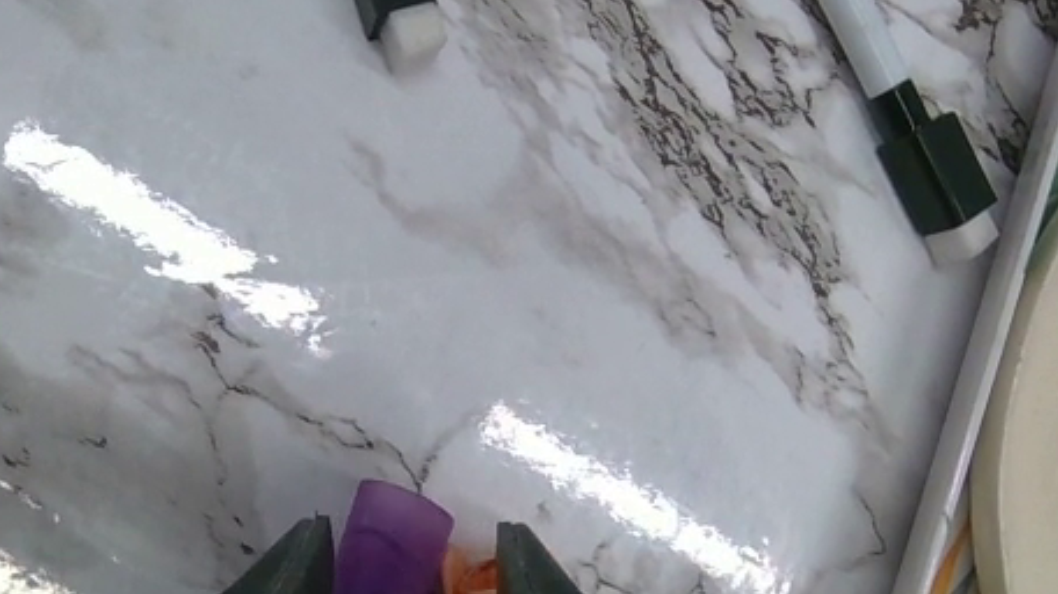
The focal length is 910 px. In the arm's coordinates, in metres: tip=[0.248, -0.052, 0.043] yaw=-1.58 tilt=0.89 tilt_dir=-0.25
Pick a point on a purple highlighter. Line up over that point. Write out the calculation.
Purple highlighter: pixel (393, 544)
Going straight down, the gripper lands at: (397, 537)
Gap right in the picture ≈ -0.001 m
Gap up in the picture ≈ -0.001 m
Picture right, in the arm's axes = (cos(yaw), sin(yaw)) = (cos(-1.58), sin(-1.58)) = (-0.009, -1.000)
Picture up, in the arm's axes = (-sin(yaw), cos(yaw)) = (1.000, -0.009)
Move = gap right × picture right + gap up × picture up = -0.001 × (-0.009, -1.000) + (-0.001) × (1.000, -0.009) = (-0.001, 0.001) m
Goal = tip + move = (0.248, -0.052) + (-0.001, 0.001) = (0.247, -0.051) m
Distance to move = √((-0.001)² + 0.001²) = 0.001 m
Lined up to begin with (within 0.02 m)? 0.001 < 0.02, so yes
